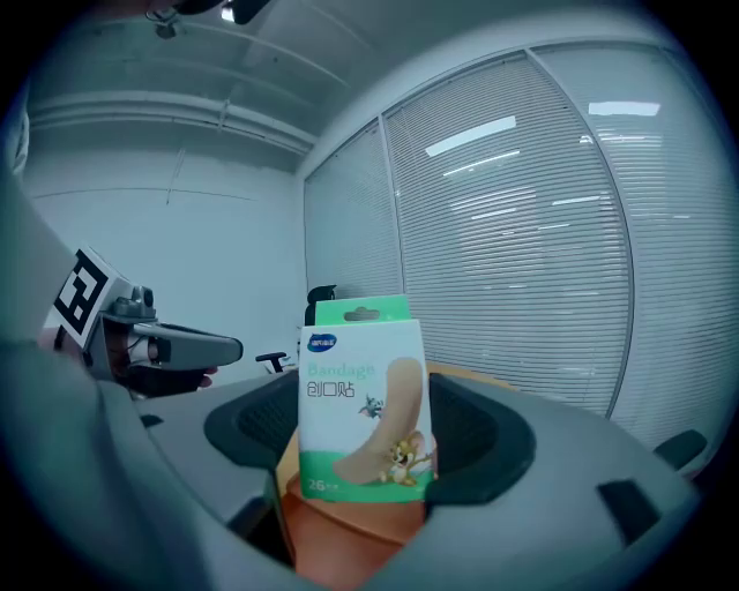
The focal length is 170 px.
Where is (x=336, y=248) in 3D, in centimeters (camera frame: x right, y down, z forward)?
(-26.8, -35.6, 140.5)

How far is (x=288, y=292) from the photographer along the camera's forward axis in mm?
1796

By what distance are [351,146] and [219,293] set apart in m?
1.76

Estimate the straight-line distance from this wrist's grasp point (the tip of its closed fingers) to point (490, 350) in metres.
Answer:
0.83

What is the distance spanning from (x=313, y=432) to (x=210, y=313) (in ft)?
6.14

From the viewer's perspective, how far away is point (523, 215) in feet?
1.80

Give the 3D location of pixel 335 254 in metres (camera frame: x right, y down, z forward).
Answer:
(-0.280, -0.312, 1.423)

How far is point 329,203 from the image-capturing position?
1.44 m

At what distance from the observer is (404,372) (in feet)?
0.25

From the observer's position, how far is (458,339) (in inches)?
30.73

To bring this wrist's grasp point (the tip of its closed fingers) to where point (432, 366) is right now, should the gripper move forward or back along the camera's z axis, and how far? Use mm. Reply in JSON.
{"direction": "forward", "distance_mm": 640}

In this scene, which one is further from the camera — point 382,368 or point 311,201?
point 311,201

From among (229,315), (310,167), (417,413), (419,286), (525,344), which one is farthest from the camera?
(310,167)

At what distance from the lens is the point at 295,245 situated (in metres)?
1.85

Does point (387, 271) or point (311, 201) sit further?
point (311, 201)

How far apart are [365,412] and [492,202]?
0.91 m

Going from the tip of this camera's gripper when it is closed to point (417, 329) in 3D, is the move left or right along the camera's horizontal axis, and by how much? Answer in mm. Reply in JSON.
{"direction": "right", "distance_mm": 32}

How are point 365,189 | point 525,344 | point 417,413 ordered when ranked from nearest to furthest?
point 417,413, point 525,344, point 365,189

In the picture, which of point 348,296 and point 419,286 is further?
point 348,296

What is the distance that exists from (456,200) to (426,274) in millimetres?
402

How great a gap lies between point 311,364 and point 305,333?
17mm

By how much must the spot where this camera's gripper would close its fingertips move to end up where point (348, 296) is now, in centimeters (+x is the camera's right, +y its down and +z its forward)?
(-15.6, -2.0, 124.0)

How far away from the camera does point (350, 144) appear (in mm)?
1220

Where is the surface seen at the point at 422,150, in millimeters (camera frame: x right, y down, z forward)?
(305, -813, 820)

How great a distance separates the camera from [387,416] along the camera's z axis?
66 mm

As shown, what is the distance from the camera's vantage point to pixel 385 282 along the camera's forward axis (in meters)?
1.09

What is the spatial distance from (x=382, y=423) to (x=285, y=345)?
201.6cm
